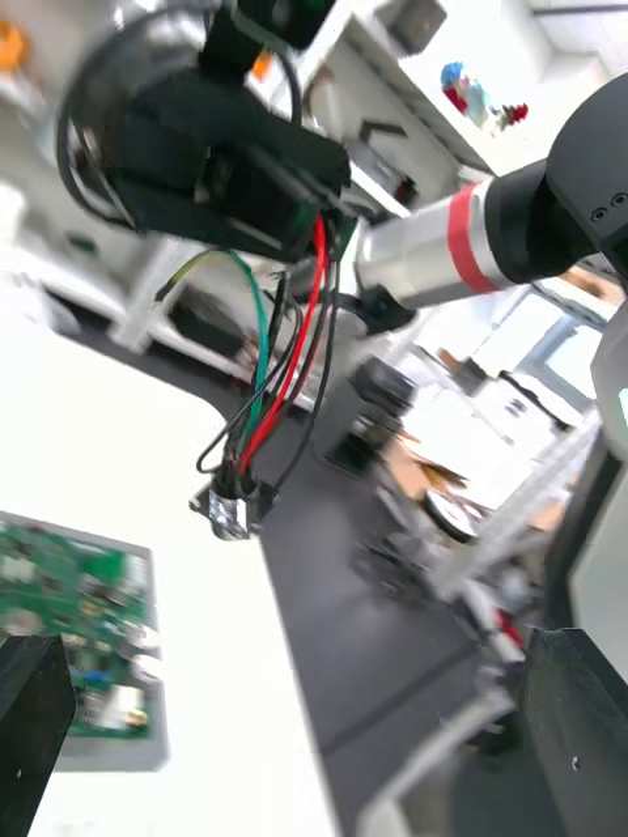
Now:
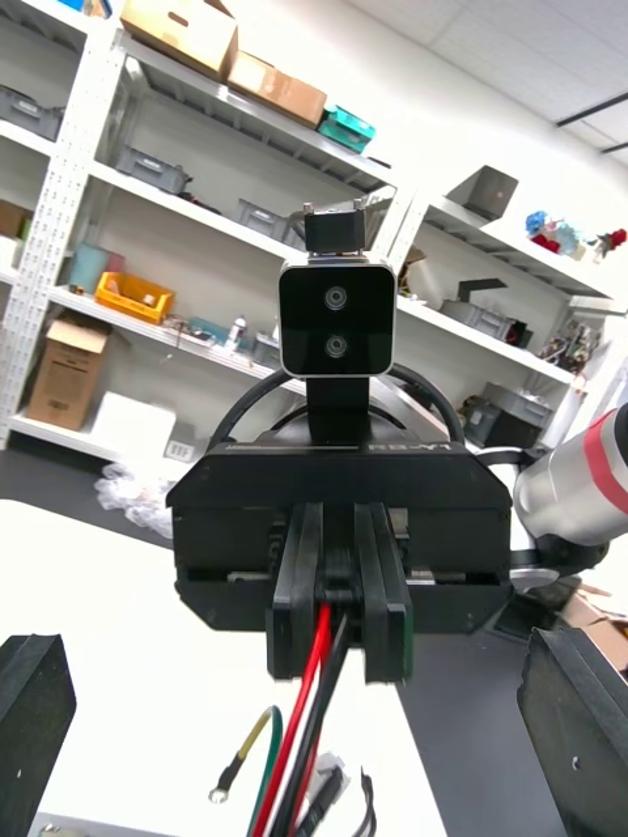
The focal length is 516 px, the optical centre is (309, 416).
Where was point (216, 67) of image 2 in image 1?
out of view
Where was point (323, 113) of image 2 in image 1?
out of view
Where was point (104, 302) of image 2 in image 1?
out of view
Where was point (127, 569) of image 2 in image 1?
out of view
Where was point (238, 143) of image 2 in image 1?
out of view
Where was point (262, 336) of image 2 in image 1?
hidden
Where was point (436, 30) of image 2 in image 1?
out of view
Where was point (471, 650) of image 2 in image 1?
[304, 477]
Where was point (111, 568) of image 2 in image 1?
out of view
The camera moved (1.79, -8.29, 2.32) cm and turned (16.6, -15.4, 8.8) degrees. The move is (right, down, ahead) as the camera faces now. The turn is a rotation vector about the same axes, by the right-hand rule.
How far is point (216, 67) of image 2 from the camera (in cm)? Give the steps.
In image 1: out of view, so can't triangulate
Depth by eye ≈ 198.5 cm
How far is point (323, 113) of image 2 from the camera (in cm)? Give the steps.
In image 1: out of view, so can't triangulate
Depth by eye ≈ 213.8 cm
